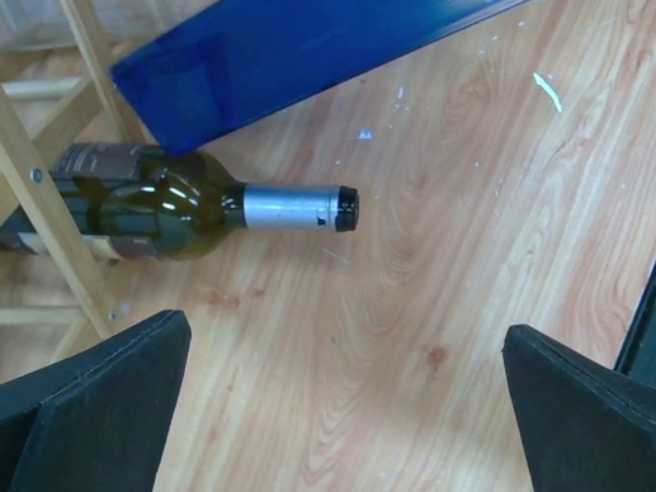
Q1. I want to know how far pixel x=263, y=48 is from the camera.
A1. 27.0 cm.

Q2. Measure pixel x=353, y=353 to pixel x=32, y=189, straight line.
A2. 23.5 cm.

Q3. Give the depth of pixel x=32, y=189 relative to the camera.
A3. 28.4 cm.

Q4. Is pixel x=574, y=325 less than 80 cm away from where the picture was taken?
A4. Yes.

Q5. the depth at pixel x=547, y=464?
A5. 11.4 cm.

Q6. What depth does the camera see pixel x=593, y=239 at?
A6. 38.0 cm.

